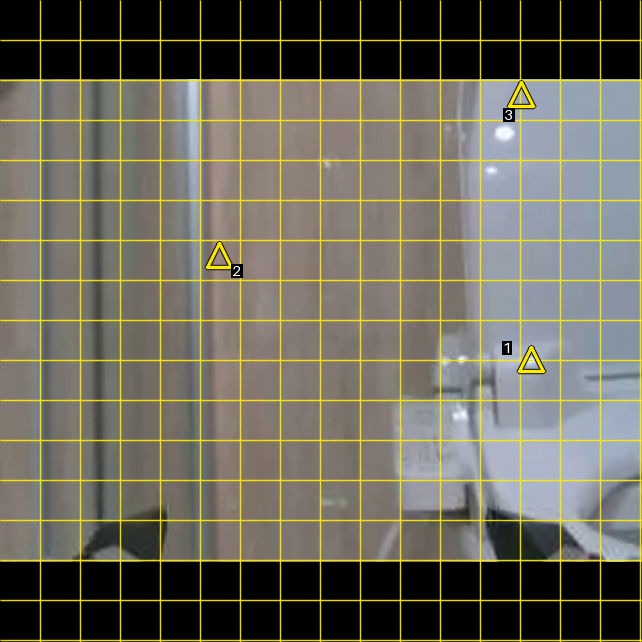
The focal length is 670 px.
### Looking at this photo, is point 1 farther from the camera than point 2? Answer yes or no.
no

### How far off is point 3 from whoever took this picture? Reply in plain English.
Point 3 lies at roughly 0.877 m from the camera.

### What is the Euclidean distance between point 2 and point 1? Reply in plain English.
From point 2 to point 1 it is 0.569 m.

